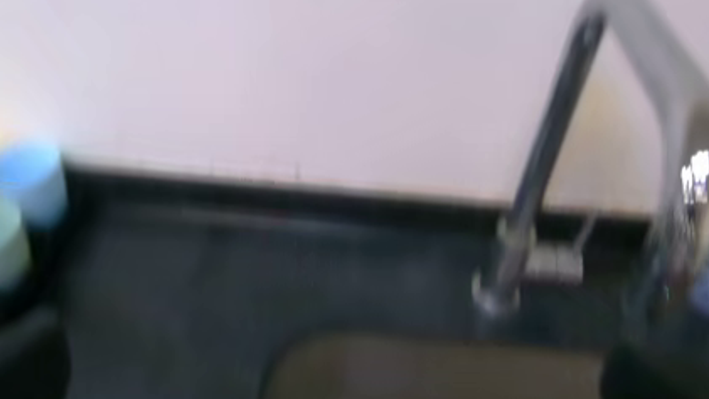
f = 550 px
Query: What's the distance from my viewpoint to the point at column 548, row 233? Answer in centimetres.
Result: 61.2
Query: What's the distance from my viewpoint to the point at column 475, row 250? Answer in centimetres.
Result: 61.8
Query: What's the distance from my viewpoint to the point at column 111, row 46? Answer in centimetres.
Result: 51.9
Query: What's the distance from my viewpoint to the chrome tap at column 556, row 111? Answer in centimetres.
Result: 41.3
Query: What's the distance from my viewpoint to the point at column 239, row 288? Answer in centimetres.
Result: 57.3
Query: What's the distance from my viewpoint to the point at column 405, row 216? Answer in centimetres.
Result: 62.3
